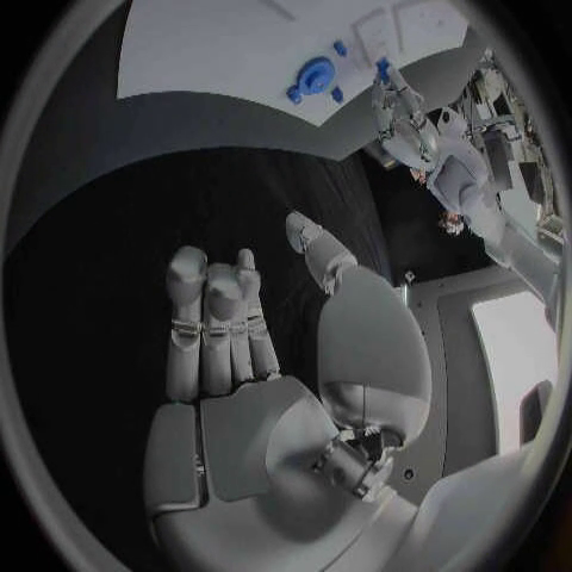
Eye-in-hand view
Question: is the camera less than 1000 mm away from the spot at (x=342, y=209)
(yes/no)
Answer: No.

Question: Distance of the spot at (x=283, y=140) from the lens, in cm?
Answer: ~32.5 cm.

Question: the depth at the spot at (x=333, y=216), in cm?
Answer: ~122.7 cm.

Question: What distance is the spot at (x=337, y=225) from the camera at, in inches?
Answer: ~50.3 in.

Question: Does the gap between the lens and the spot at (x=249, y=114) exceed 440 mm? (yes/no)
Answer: No.

